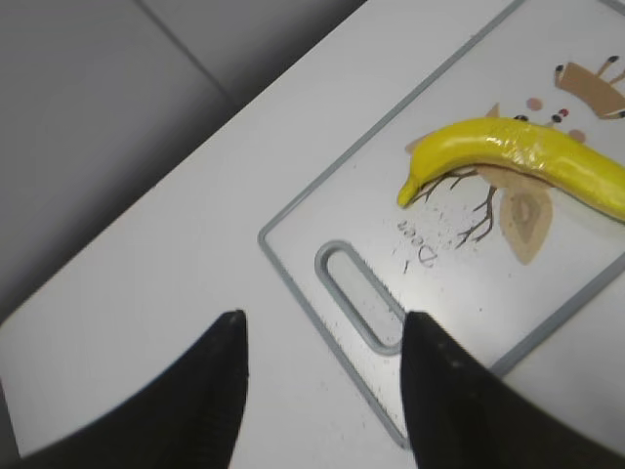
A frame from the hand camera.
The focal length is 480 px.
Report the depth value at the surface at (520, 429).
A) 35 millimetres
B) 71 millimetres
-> B)
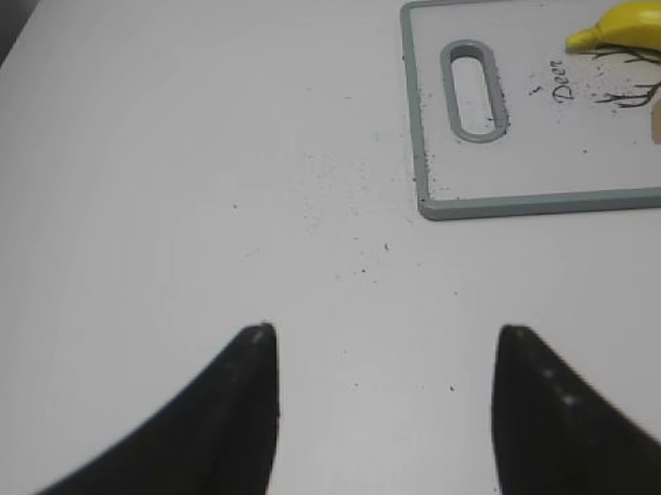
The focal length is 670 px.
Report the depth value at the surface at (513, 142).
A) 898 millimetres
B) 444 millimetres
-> B)
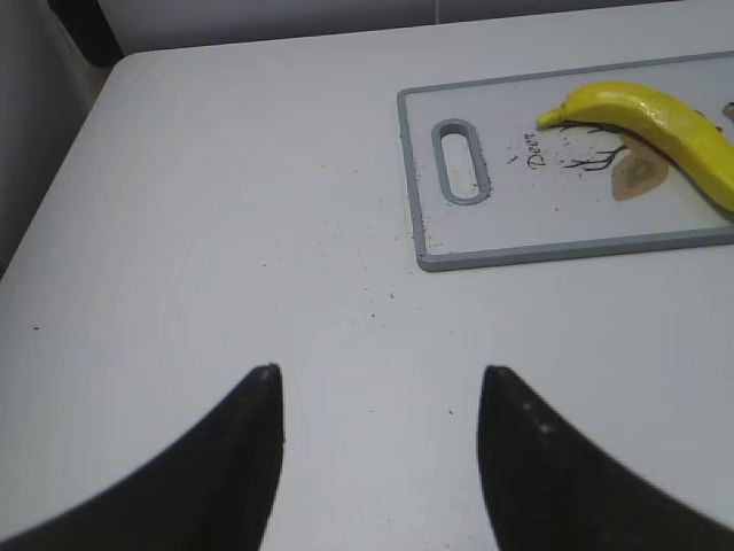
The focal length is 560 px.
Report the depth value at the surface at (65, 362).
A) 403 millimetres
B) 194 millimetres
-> A)
